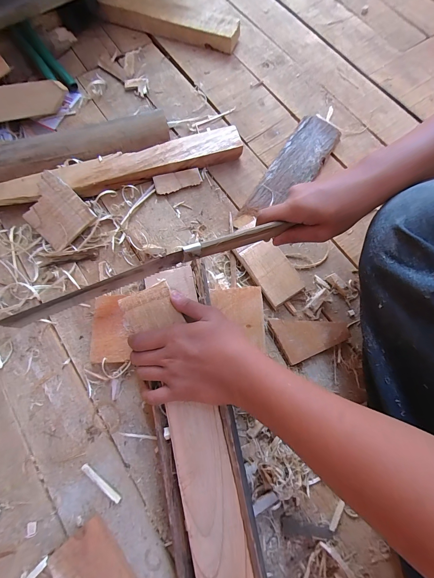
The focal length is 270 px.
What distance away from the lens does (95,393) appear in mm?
369

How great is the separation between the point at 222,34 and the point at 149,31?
166 millimetres

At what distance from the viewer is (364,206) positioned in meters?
0.292

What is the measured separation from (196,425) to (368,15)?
87.1cm

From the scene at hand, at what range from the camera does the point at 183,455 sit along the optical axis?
11.33 inches

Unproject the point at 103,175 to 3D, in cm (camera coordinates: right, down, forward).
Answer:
(-18.4, -18.4, 43.8)

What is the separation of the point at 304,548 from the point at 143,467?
0.694 ft

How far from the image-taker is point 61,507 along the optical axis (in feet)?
1.083

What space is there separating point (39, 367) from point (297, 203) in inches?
15.83

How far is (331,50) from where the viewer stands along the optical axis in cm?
55.8

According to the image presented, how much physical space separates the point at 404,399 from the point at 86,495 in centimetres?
38.4

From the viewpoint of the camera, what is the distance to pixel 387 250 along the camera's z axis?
0.874 feet

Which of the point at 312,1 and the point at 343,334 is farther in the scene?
the point at 312,1

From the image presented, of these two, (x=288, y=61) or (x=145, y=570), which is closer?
(x=145, y=570)

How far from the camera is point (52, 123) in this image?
1.695ft

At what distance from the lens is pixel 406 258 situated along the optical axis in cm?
25.7

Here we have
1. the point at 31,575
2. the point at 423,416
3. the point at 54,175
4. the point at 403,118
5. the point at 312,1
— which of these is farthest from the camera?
the point at 312,1

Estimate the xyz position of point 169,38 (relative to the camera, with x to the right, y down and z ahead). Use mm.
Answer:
(-99, -527, 569)

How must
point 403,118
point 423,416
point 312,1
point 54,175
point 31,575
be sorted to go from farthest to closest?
point 312,1
point 403,118
point 54,175
point 31,575
point 423,416

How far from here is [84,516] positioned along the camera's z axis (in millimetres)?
325

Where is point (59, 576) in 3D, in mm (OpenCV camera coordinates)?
(-169, 309, 291)

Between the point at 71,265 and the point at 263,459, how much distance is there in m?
0.391

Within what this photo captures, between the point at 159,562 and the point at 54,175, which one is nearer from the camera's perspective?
the point at 159,562
